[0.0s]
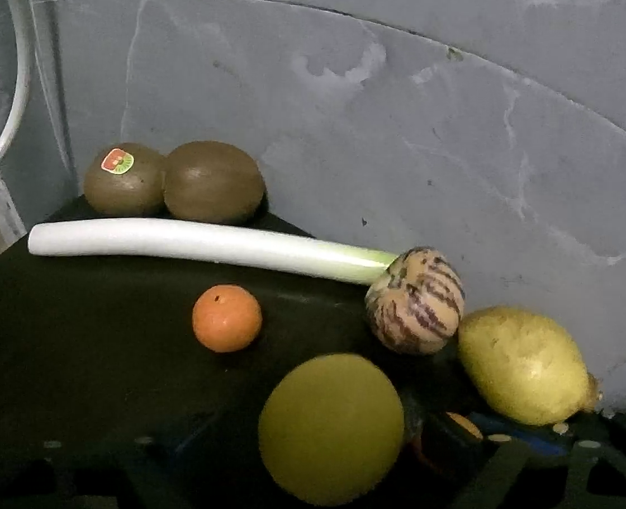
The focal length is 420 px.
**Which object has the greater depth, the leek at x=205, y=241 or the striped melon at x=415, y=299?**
The leek.

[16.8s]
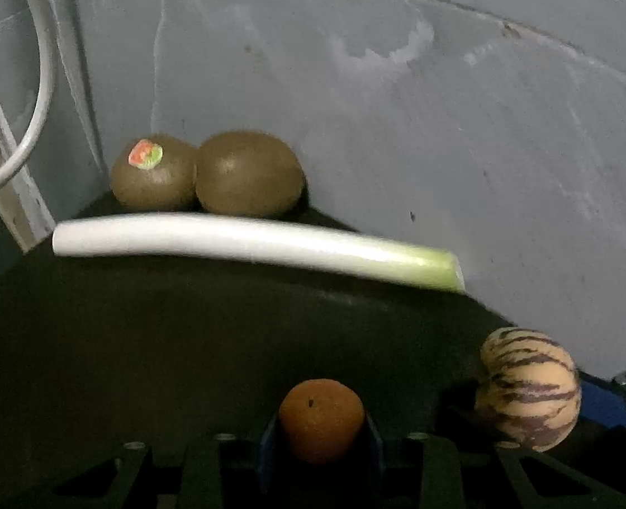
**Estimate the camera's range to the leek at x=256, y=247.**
0.217 metres.

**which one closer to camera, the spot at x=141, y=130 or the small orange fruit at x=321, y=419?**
The small orange fruit at x=321, y=419.

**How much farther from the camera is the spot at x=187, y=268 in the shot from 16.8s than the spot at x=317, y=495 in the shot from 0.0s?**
0.110 metres.

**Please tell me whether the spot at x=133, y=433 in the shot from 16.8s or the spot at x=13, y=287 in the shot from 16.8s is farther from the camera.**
The spot at x=13, y=287 in the shot from 16.8s.

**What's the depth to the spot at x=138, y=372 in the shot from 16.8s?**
0.185 metres.

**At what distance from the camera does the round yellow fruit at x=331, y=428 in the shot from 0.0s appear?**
0.123 metres.

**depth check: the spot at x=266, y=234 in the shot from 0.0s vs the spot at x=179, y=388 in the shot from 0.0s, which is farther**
The spot at x=266, y=234 in the shot from 0.0s.

